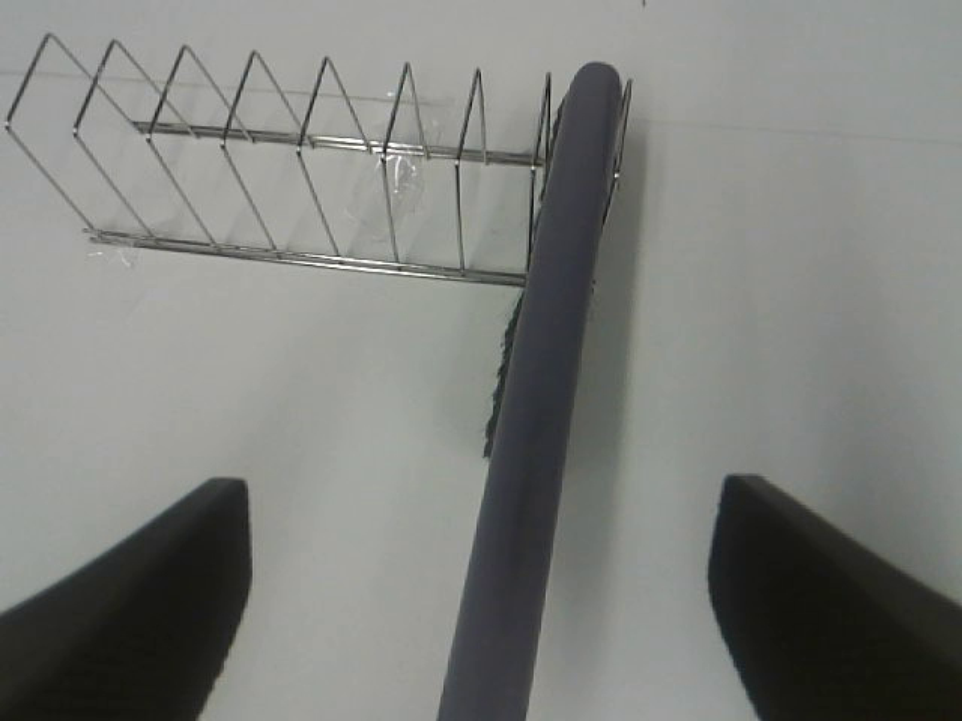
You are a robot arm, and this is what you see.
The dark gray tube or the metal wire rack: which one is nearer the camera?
the dark gray tube
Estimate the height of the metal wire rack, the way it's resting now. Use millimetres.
60 mm
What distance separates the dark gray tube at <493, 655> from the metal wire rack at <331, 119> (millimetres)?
353 mm
